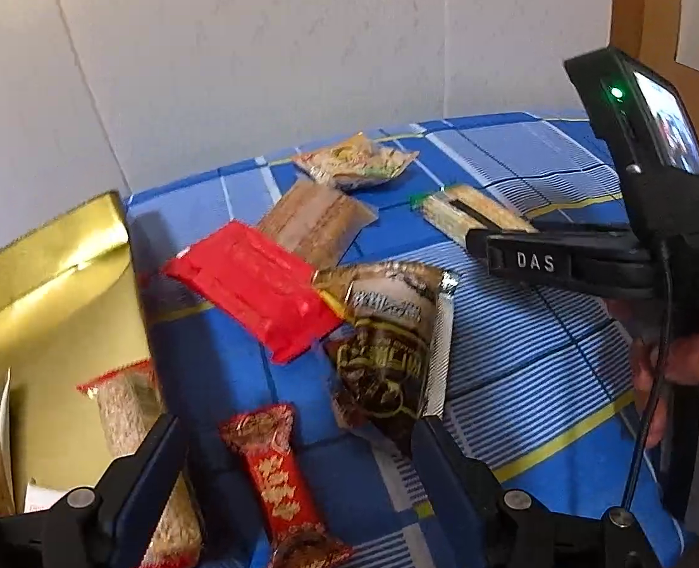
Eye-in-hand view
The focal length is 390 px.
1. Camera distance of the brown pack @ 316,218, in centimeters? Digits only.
25.2
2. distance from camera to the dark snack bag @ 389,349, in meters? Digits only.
0.170
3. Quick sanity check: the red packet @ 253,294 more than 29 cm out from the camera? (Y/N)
N
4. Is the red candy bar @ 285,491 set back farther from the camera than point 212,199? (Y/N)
N
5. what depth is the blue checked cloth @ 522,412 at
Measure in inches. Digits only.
6.9
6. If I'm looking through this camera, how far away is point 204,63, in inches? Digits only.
12.5
